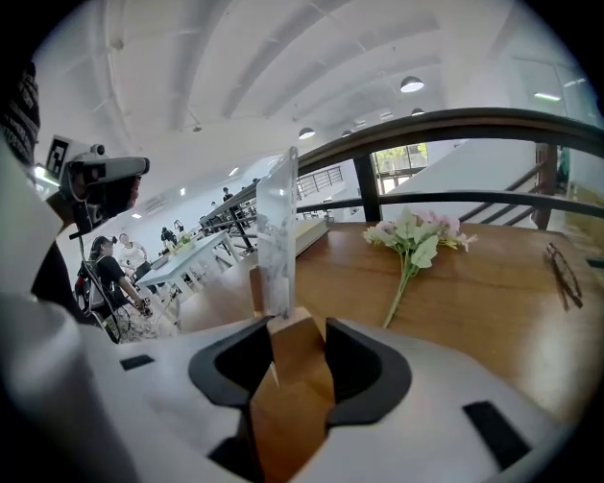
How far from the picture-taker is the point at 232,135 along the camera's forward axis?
3.702 metres

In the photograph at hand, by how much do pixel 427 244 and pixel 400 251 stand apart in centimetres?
5.6

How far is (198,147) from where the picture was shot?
3210 mm

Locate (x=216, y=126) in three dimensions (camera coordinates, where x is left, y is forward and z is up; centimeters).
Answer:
(254.2, 329.2, 343.5)

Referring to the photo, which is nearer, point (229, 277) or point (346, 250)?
point (346, 250)

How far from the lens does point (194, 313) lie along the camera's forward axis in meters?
0.335

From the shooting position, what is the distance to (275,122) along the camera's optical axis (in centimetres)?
428.4

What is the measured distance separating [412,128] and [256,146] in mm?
5236

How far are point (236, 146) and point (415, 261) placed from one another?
17.341 ft

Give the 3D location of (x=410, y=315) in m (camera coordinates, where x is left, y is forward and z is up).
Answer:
(-0.145, 0.154, -0.099)

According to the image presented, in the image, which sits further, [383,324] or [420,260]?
[420,260]

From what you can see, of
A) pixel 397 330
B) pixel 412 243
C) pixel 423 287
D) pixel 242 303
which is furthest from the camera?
pixel 242 303

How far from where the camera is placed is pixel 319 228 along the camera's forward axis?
479 millimetres

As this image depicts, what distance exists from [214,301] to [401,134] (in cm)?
70.2

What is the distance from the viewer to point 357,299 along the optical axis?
0.216m

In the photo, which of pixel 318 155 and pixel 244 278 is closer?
pixel 244 278

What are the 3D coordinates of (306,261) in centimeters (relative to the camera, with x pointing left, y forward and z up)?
(-1.2, 37.5, -5.3)

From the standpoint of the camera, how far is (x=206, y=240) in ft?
4.473

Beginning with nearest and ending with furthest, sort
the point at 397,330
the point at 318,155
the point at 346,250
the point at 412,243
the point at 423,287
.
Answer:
the point at 397,330 → the point at 423,287 → the point at 412,243 → the point at 346,250 → the point at 318,155

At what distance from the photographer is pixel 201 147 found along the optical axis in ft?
10.701

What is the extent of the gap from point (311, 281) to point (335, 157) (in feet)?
1.433

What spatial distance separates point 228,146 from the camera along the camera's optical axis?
147.31 inches

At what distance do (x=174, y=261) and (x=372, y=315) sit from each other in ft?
5.268
